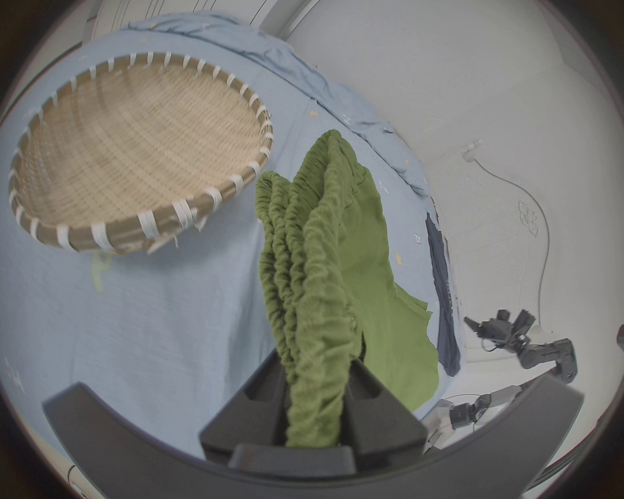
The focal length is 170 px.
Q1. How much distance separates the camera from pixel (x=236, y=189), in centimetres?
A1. 11.6 cm

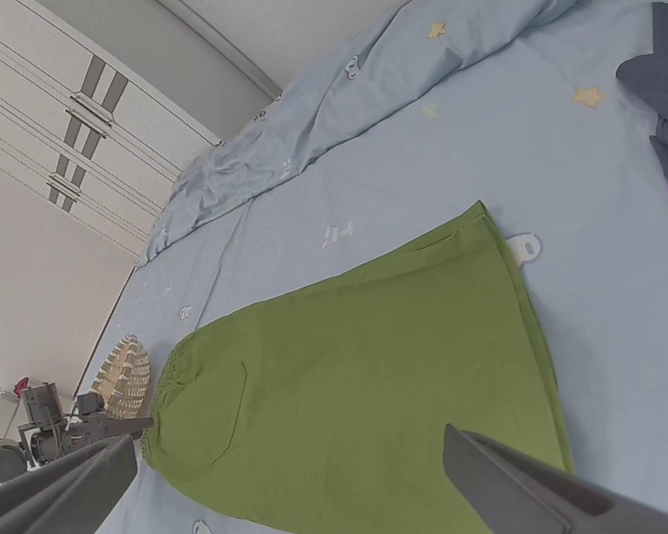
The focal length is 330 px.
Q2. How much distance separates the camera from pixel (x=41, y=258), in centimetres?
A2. 224.5 cm

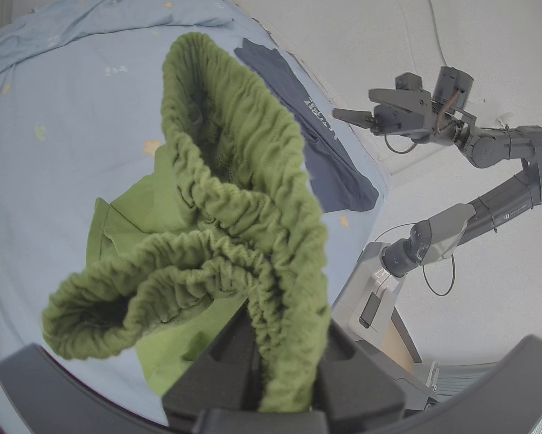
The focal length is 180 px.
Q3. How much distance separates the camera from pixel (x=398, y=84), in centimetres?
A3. 18.0 cm

